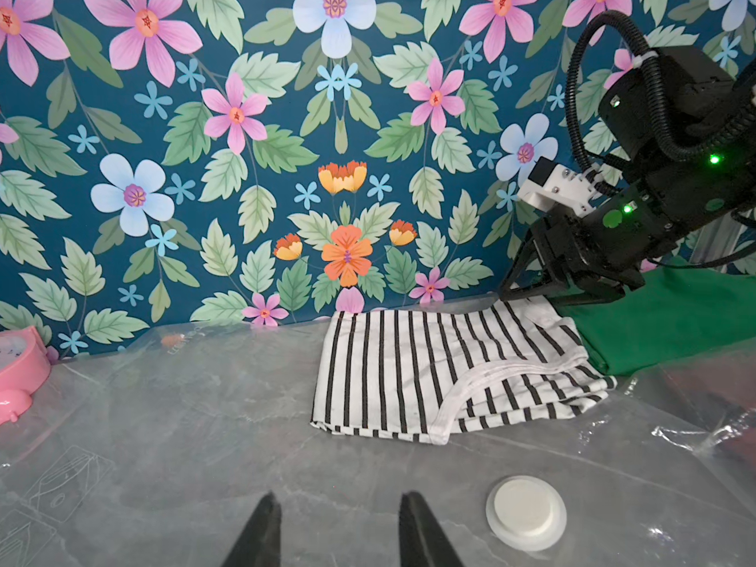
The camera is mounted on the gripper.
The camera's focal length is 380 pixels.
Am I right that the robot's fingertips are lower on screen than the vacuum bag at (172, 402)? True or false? True.
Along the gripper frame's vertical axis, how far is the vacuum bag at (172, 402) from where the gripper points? The TCP, moving up or down in the gripper's own frame to center on the vacuum bag at (172, 402), needs to go 19.2 cm down.
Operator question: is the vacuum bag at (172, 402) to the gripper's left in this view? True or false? True.
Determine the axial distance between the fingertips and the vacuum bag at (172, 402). The forward offset of the vacuum bag at (172, 402) from the gripper's fingertips along the approach axis is 25.4 cm.
